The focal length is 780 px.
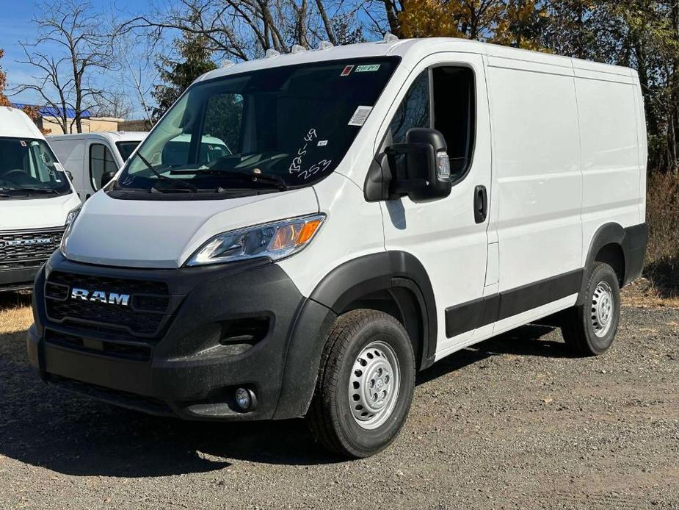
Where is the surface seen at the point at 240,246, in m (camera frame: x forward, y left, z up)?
(3.86, 0.49, 0.04)

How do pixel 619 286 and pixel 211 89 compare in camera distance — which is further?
pixel 619 286

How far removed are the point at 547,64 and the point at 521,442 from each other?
2785 mm

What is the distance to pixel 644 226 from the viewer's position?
23.3 feet

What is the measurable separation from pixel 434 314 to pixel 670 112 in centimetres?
1238

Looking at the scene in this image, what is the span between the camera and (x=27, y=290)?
32.7 feet

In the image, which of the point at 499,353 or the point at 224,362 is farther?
the point at 499,353

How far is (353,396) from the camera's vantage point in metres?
4.26

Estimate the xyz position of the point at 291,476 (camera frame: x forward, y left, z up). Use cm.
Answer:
(415, 26, -117)

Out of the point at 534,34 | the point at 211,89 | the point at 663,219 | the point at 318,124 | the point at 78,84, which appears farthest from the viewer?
the point at 78,84

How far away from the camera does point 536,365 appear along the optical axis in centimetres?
638

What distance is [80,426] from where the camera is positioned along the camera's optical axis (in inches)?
198

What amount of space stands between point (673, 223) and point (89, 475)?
31.5ft

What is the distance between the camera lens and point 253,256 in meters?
3.85

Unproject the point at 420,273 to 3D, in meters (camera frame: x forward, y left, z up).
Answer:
(4.52, -0.47, -0.11)

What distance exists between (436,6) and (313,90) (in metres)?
10.6

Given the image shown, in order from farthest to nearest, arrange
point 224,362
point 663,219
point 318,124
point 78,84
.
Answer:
point 78,84 > point 663,219 > point 318,124 > point 224,362

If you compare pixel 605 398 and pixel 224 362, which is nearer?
pixel 224 362

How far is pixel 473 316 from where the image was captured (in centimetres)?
502

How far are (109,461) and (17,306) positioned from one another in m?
5.39

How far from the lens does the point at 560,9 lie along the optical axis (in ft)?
53.4

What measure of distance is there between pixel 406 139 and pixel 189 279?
1.48 meters

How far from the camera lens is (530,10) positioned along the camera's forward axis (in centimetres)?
1499
